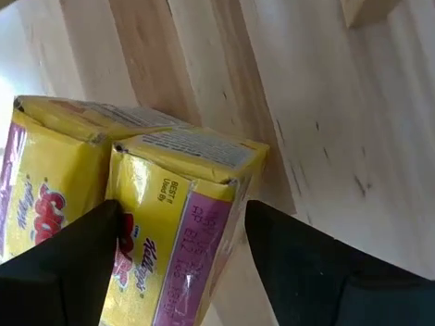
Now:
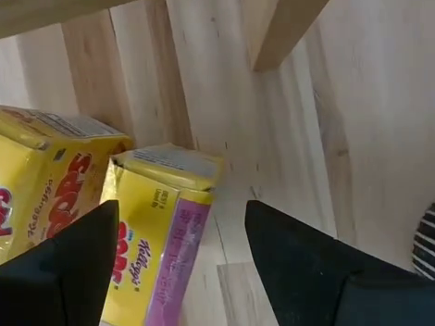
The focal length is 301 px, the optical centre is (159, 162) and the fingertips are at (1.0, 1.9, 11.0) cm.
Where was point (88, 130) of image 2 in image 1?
[149, 119]
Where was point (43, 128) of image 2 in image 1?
[98, 118]
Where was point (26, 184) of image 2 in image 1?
[80, 186]
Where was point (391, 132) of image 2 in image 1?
out of view
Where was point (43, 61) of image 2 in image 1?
[97, 54]
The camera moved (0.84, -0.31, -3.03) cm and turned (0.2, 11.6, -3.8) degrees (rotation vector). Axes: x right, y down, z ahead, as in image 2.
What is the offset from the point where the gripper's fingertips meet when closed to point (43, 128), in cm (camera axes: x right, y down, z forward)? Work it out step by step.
In image 1: (98, 118)
Lens distortion: small
Corrected for the turn = (98, 118) rotated by (-0.2, -11.6, 3.8) degrees = (34, 110)
Disparity in y = 110 - 128 = -18 px
Pixels from centre = 110 - 162 = -52 px
Depth = (focal length × move down - pixels from centre × move ahead) / disparity = (301 × (-0.31) - (-52) × (-3.03)) / (-18) = (-93.31 - 157.56) / (-18) = -250.87 / (-18) = 13.9 cm
Right of the camera = (x - centre x) × depth / focal length = (43 - 159) × 13.9 / 301 = -5.4 cm
Down from the camera = (y - centre y) × depth / focal length = (128 - 162) × 13.9 / 301 = -1.6 cm
From the fingertips = (right, down, depth) - fingertips = (-5.4, -1.6, 13.9) - (1.0, 1.9, 11.0) = (-6.4, -3.5, 2.9) cm
Between the fingers? no
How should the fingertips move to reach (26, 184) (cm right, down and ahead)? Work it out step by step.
In image 1: (80, 186)
Lens distortion: small
Corrected for the turn = (80, 186) rotated by (-0.2, -11.6, 3.8) degrees = (9, 181)
Disparity in x = 9 - 26 = -17 px
Pixels from centre = 9 - 159 = -150 px
Depth = (focal length × move right - pixels from centre × move ahead) / disparity = (301 × 0.84 - (-150) × (-3.03)) / (-17) = (252.84 - 454.5) / (-17) = -201.66 / (-17) = 11.9 cm
Right of the camera = (x - centre x) × depth / focal length = (26 - 159) × 11.9 / 301 = -5.3 cm
Down from the camera = (y - centre y) × depth / focal length = (184 - 162) × 11.9 / 301 = 0.9 cm
From the fingertips = (right, down, depth) - fingertips = (-5.3, 0.9, 11.9) - (1.0, 1.9, 11.0) = (-6.3, -1.0, 0.9) cm
Between the fingers? no
